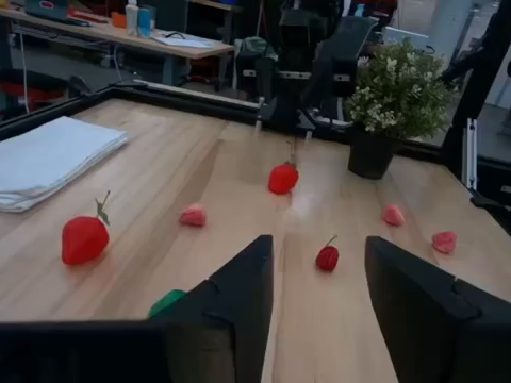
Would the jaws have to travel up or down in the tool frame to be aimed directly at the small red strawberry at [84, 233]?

down

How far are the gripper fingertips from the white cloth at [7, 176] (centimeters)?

roughly 41.2 cm

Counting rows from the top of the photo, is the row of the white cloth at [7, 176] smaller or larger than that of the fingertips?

smaller

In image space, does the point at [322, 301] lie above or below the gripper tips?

below

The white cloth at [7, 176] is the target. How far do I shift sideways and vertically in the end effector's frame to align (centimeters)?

left: 31.7 cm, then down: 5.2 cm

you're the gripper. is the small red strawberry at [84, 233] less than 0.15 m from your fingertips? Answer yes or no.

no

